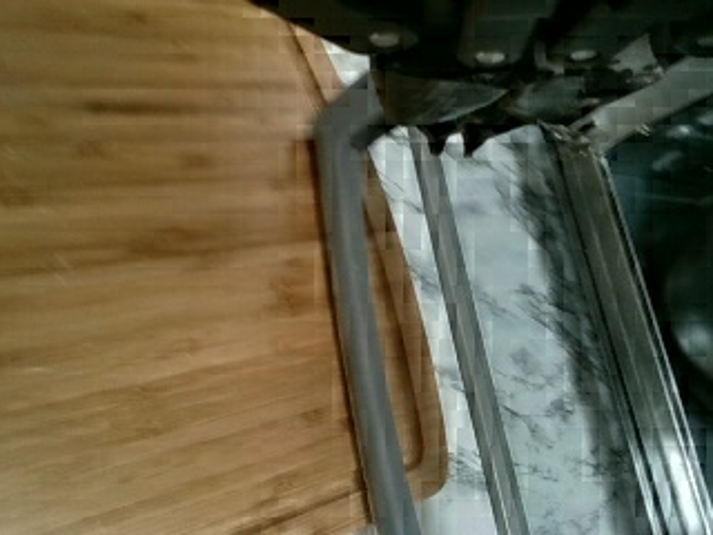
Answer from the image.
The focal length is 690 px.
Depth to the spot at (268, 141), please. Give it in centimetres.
The camera is 35.0 centimetres from the spot at (268, 141).
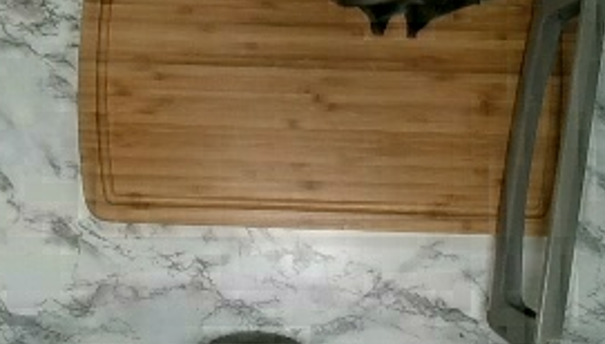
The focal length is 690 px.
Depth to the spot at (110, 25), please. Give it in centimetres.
The camera is 57.8 centimetres from the spot at (110, 25).
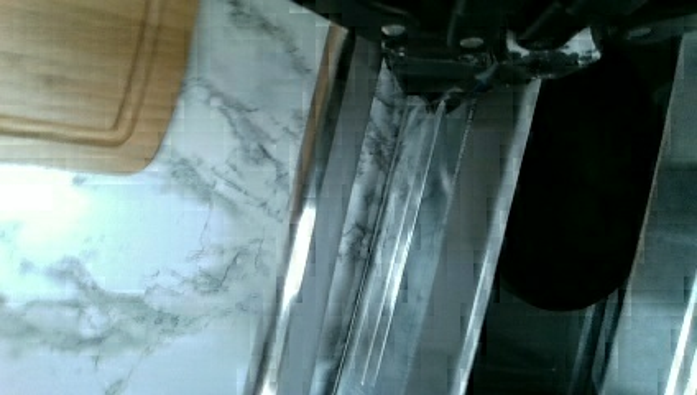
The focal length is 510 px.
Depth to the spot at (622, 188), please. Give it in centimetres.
The camera is 33.2 centimetres from the spot at (622, 188).
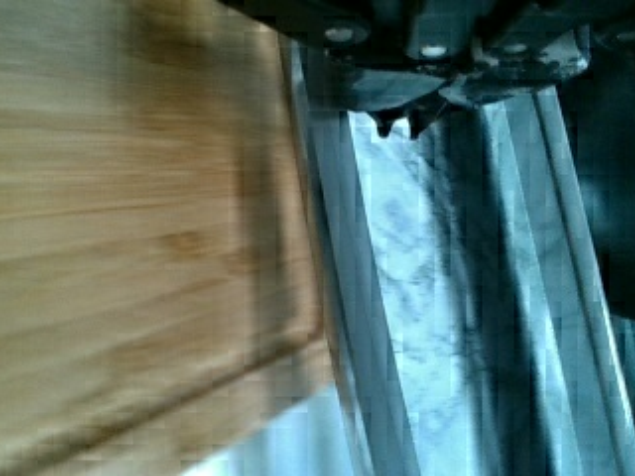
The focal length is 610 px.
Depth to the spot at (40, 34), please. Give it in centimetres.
The camera is 12.6 centimetres from the spot at (40, 34).
